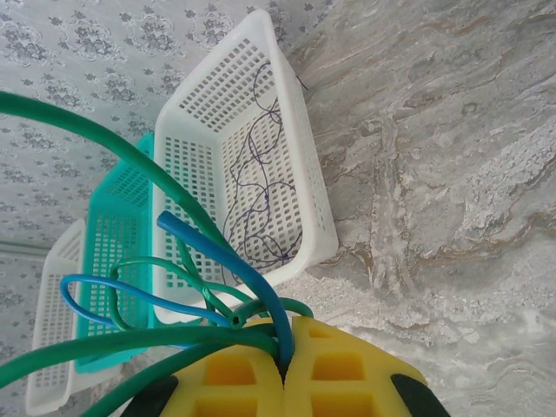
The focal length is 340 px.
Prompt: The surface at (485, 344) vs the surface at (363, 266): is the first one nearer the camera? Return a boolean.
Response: True

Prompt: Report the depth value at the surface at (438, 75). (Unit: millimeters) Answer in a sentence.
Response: The range from the camera to the surface at (438, 75) is 353 mm.

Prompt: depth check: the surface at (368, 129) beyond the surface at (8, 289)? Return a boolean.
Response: False

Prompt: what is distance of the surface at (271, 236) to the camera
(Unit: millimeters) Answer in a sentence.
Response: The z-distance from the camera to the surface at (271, 236) is 455 mm.

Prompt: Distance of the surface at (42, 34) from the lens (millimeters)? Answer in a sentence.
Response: The depth at the surface at (42, 34) is 450 mm.

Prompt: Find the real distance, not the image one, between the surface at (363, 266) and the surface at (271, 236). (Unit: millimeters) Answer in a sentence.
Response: The Euclidean distance from the surface at (363, 266) to the surface at (271, 236) measures 139 mm.

